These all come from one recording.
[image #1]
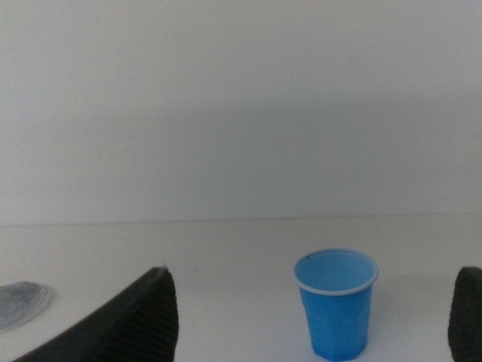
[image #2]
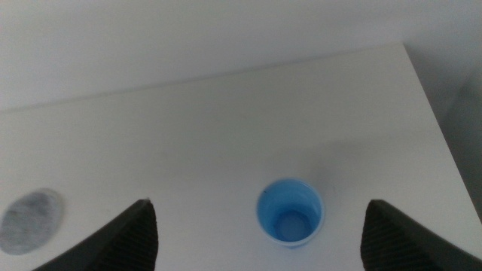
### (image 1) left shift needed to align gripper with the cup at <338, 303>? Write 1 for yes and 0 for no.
0

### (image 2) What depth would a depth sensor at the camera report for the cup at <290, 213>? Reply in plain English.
The camera sees the cup at <290, 213> at a depth of 42.4 cm.

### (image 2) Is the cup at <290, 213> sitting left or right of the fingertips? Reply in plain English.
The side of the gripper that the cup at <290, 213> is on is the right.

